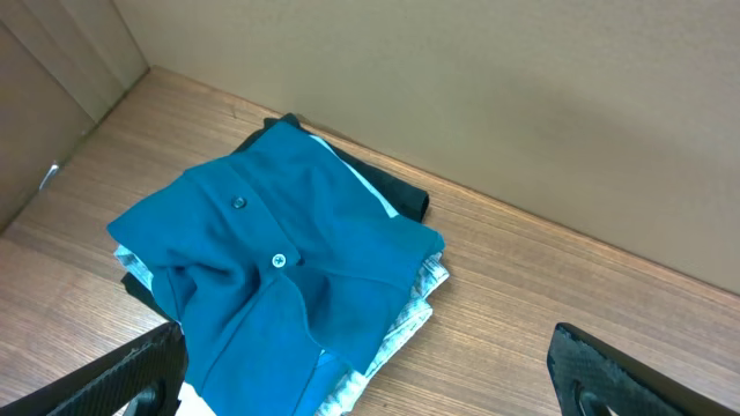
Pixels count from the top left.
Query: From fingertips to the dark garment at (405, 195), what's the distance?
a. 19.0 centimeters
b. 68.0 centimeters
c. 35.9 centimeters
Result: c
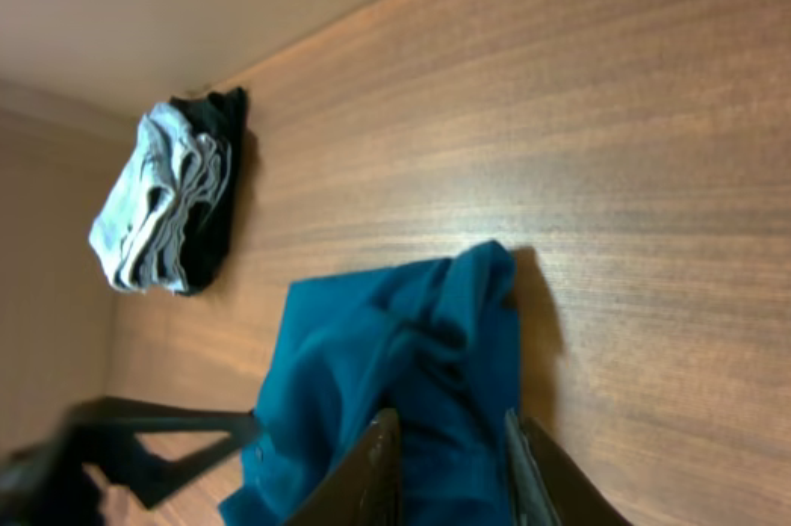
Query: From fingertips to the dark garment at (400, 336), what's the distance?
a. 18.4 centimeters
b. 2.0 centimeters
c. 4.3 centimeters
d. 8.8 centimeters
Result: a
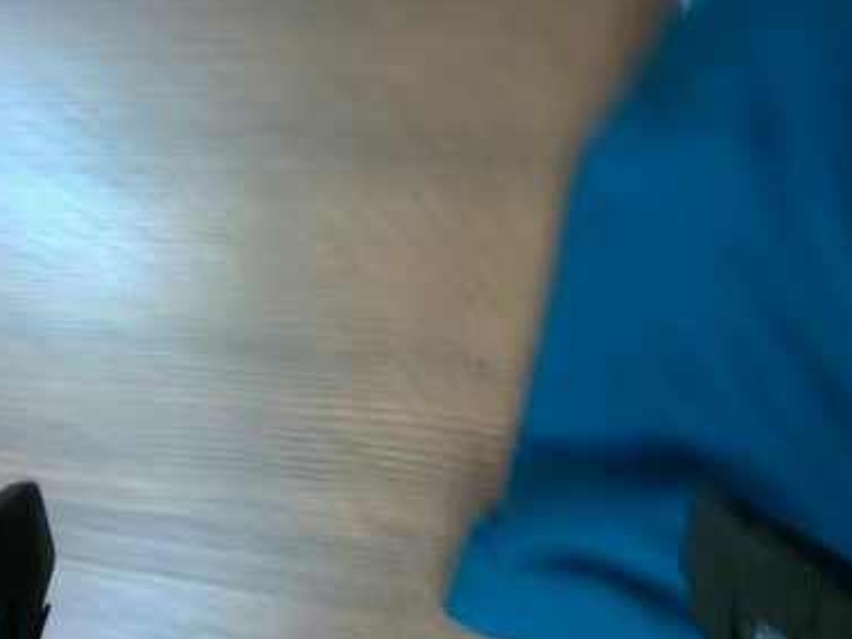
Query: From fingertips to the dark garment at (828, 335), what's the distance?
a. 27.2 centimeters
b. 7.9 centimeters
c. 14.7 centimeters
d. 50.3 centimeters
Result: c
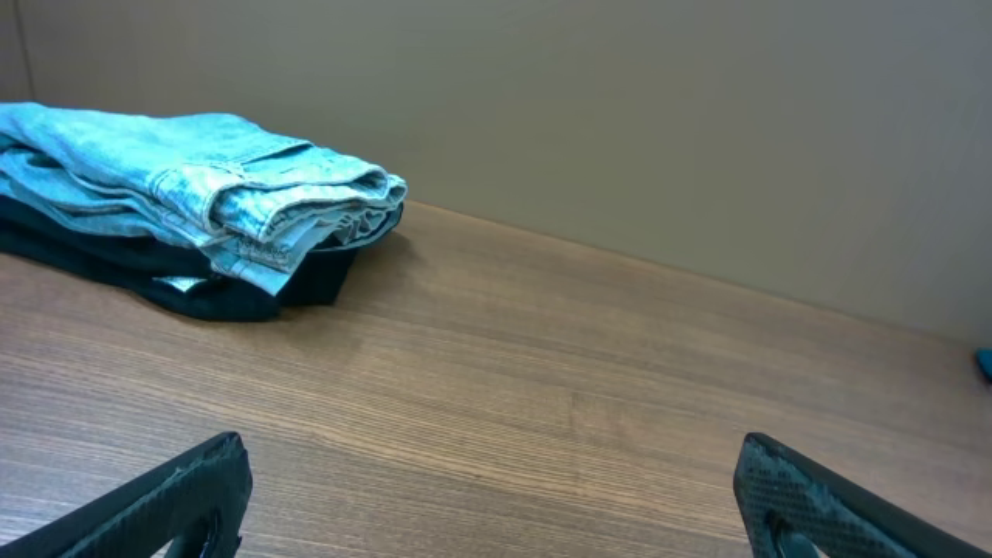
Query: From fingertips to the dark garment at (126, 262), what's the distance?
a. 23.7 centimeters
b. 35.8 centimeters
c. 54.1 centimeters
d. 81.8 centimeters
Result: b
